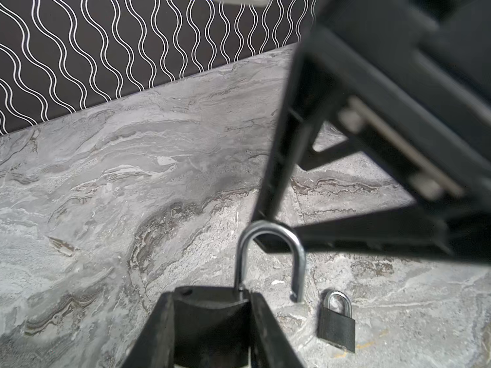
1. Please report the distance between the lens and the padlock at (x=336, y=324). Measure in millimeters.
221 millimeters
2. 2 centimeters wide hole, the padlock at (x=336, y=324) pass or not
no
